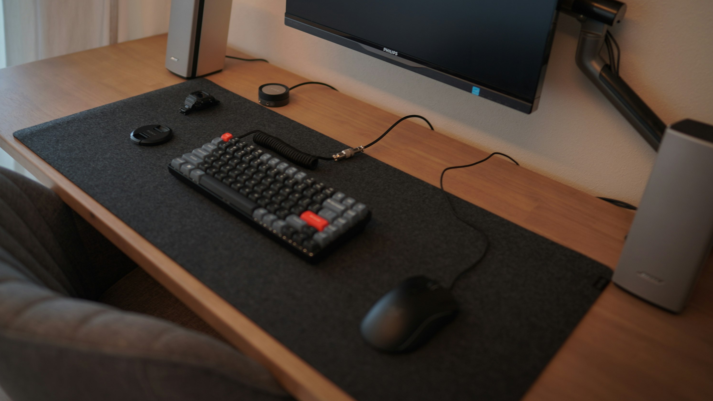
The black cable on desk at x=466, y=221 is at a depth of 0.970 m.
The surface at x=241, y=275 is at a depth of 0.838 m.
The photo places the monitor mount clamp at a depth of 0.973 m.
